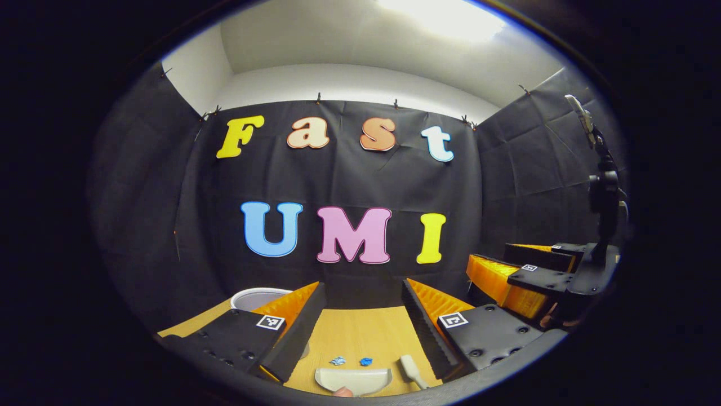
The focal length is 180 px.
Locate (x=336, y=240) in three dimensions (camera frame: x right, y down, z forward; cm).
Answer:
(-10.9, 17.7, 79.7)

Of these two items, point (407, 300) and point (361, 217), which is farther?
point (361, 217)

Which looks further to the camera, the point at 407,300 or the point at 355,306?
the point at 355,306

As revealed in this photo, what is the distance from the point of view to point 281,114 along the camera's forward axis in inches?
33.71

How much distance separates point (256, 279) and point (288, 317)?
856 millimetres

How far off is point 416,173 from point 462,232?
447 mm

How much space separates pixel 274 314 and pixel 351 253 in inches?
28.85

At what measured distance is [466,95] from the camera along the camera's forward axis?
124.7 centimetres

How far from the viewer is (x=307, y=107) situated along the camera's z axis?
875 mm

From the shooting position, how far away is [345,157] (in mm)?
855

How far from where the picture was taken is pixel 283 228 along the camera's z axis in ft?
2.49

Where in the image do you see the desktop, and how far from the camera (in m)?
(360, 332), 0.531 m

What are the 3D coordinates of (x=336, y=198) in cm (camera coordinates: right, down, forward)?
(-11.1, -3.8, 82.5)

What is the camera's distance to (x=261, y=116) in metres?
0.84

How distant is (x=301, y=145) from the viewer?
2.750ft

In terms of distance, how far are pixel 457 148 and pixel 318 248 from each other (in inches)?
40.60

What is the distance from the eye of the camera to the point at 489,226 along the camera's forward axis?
82.2 centimetres
